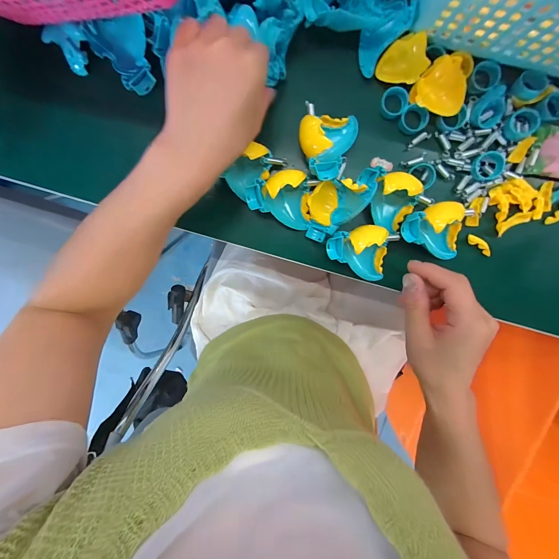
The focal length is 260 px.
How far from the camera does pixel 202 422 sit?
6.96 inches

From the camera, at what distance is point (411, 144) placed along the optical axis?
0.879ft

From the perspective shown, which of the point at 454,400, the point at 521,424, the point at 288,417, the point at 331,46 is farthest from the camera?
the point at 521,424

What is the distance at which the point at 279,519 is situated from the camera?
0.137 m

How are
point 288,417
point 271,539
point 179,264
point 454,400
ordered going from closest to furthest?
point 271,539 → point 288,417 → point 454,400 → point 179,264

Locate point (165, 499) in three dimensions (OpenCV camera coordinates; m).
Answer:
(-0.059, 0.114, 0.137)

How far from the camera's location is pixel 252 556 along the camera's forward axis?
0.126 m

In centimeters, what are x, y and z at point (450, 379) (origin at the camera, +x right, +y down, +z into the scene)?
(14.4, 8.5, 22.2)

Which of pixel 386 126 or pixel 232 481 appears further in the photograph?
pixel 386 126

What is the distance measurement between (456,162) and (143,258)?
12.65 inches

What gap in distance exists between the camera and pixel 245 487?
145 millimetres

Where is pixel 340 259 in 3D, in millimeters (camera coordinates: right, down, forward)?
(62, -20, 268)

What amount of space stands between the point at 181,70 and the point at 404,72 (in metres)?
0.212

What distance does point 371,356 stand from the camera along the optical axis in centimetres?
46.0

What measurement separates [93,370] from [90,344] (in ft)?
0.082

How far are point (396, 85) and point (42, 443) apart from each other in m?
0.397

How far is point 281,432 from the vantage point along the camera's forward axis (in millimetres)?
179

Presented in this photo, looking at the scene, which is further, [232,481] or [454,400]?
[454,400]

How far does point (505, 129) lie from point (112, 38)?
39.6 cm

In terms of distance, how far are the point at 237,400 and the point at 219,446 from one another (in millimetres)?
38

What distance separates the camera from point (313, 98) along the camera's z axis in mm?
282

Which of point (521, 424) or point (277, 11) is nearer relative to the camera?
point (277, 11)

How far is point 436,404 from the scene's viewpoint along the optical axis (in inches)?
9.29
